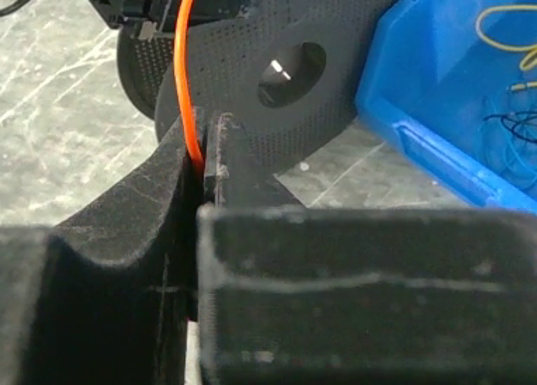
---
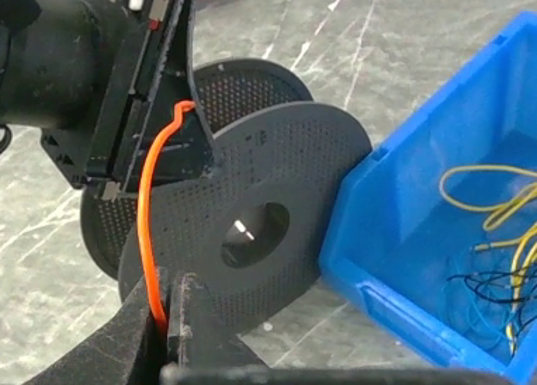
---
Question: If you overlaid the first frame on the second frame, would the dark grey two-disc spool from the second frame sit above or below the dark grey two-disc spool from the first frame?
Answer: below

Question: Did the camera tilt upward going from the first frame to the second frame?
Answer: yes

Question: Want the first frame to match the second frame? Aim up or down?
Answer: up

